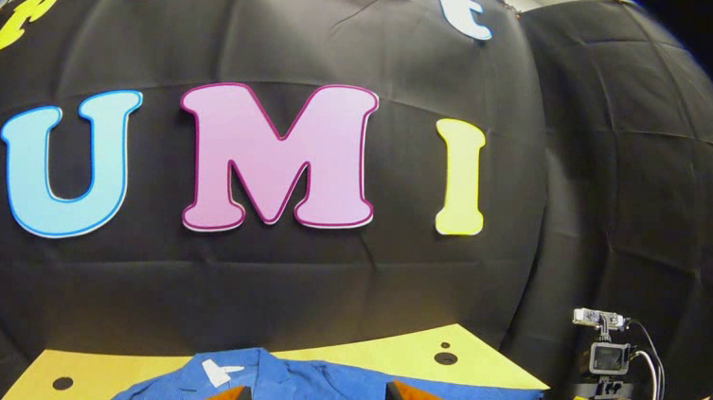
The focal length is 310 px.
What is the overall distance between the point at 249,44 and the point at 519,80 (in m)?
0.763

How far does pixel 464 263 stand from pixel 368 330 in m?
0.309

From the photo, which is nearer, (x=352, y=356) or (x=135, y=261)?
(x=135, y=261)

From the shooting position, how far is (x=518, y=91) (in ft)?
2.570

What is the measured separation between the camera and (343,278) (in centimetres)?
61.3

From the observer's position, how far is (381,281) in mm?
644

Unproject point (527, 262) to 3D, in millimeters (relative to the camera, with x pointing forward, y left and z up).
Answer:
(830, -547, -189)

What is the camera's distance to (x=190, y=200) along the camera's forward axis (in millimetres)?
502

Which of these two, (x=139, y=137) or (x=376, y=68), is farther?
(x=376, y=68)

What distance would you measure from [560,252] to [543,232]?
3.68 inches

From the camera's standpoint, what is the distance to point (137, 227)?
464mm

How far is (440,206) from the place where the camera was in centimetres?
68.2

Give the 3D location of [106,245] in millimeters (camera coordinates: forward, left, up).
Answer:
(436, 481, -73)

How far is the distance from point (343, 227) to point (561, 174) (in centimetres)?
76.0

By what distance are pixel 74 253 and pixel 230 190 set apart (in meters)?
0.371

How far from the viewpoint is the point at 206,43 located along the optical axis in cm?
49.4

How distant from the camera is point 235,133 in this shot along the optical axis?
1.721 feet

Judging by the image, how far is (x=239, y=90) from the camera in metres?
0.524

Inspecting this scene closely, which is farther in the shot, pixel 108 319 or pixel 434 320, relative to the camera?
pixel 434 320

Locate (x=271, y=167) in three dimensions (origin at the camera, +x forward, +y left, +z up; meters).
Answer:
(0.549, 0.156, 0.072)

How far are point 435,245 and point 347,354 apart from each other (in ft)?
1.145
